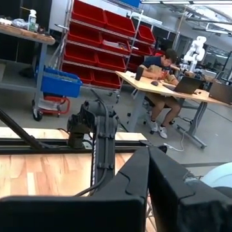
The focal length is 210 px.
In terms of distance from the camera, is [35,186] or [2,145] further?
[2,145]

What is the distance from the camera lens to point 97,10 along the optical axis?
11.087ft

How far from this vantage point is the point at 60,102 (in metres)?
2.71

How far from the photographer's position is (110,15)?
349.0cm

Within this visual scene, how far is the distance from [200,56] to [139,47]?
4.708 feet

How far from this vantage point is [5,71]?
2722 mm

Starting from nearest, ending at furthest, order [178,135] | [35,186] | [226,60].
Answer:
[35,186], [178,135], [226,60]

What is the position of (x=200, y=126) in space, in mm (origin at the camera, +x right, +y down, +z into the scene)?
(1679, 210, 4036)

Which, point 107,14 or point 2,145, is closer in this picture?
point 2,145

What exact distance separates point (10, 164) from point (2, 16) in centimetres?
213.9

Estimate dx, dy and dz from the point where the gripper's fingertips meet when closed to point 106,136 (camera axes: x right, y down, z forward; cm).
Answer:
(-3.5, 2.5, 33.1)

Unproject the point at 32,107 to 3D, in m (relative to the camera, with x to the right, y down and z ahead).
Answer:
(-1.085, -0.105, 2.788)

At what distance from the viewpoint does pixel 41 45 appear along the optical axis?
7.421 feet

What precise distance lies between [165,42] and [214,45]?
1.25 m

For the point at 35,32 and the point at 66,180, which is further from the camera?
the point at 35,32

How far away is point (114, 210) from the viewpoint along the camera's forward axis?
35mm

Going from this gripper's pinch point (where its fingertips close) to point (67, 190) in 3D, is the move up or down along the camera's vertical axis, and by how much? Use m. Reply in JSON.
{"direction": "down", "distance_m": 0.201}

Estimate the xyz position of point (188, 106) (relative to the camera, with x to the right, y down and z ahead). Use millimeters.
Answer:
(1438, -186, 4093)

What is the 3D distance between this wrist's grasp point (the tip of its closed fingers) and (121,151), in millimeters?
794

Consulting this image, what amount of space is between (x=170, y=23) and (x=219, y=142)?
3.23 metres

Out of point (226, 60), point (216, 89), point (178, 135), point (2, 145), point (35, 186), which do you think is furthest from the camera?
point (226, 60)

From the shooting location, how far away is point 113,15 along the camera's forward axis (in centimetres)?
350.2

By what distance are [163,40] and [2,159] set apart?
16.421 feet

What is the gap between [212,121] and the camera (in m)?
4.52

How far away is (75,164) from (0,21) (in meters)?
2.00

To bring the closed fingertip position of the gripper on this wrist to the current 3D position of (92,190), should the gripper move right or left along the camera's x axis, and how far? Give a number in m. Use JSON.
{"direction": "left", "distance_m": 0.060}

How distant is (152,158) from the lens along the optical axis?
0.288 ft
